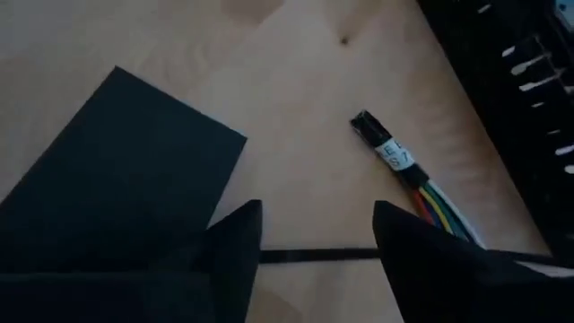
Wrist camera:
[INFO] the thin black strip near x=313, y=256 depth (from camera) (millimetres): 112
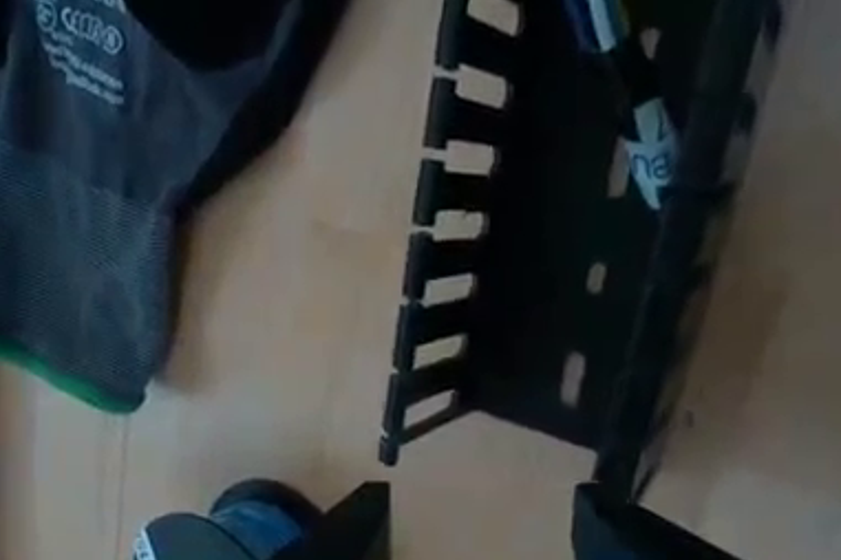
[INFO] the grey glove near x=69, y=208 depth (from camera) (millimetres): 229
